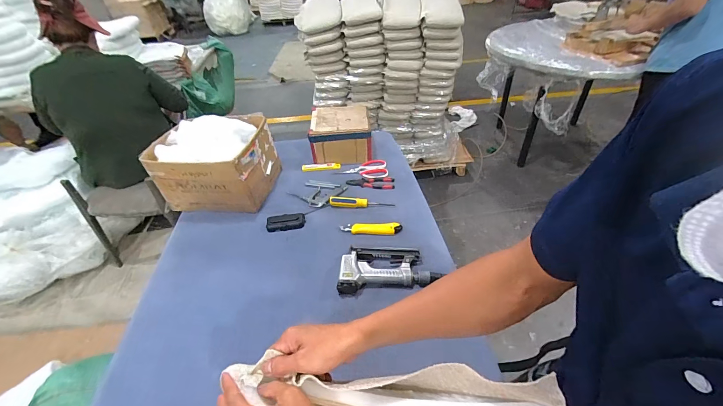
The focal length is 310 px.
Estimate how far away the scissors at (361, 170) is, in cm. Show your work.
Opposite edges: (334, 173), (388, 173)
True size across the line of sight ≈ 18.9 cm
Size in pixels = 388 - 334 = 54 px
Distance = focal length × true size / size in pixels = 310 × 18.9 / 54 = 108.5 cm
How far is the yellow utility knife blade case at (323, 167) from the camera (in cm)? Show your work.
Opposite edges: (301, 168), (341, 165)
True size across the line of sight ≈ 14.2 cm
Size in pixels = √((341 - 301)² + (168 - 165)²) = 40 px
Distance = focal length × true size / size in pixels = 310 × 14.2 / 40 = 110.0 cm
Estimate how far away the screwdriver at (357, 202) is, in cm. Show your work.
Opposite edges: (328, 201), (394, 205)
True size across the line of sight ≈ 20.4 cm
Size in pixels = √((394 - 328)² + (205 - 201)²) = 66 px
Distance = focal length × true size / size in pixels = 310 × 20.4 / 66 = 95.8 cm
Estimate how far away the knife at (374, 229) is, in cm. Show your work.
Opposite edges: (340, 228), (402, 228)
True size across the line of sight ≈ 17.5 cm
Size in pixels = 402 - 340 = 62 px
Distance = focal length × true size / size in pixels = 310 × 17.5 / 62 = 87.5 cm
